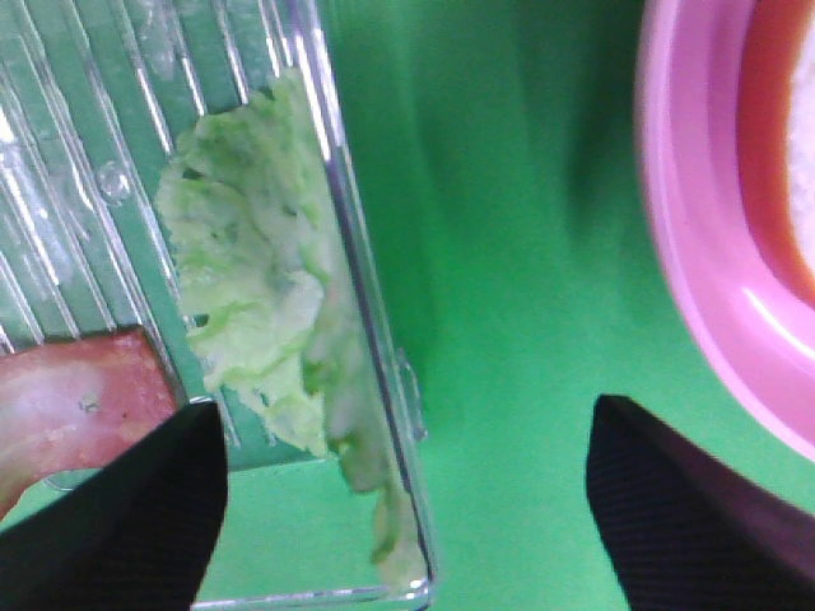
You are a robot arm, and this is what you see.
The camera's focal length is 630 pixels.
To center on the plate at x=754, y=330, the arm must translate right.
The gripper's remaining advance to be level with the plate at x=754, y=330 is 0.031 metres.
